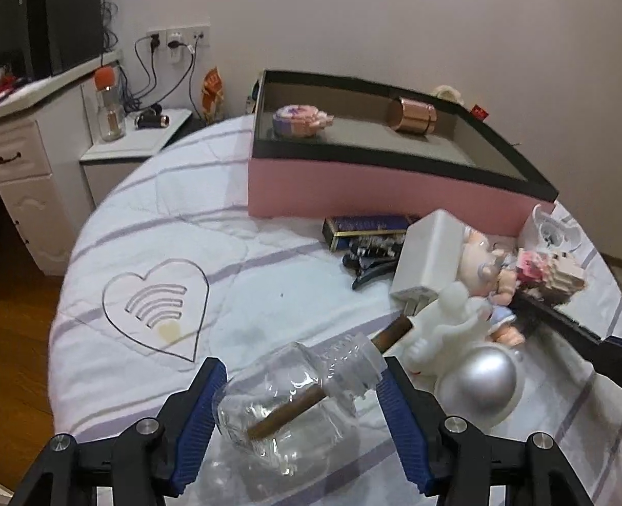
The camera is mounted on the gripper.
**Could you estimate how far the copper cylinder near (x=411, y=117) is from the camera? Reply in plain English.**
The copper cylinder near (x=411, y=117) sits about 36.7 cm away.

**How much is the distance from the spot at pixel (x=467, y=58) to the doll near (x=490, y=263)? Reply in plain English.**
My estimate is 121.5 cm.

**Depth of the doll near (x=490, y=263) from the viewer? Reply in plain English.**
I'd say 17.2 cm.

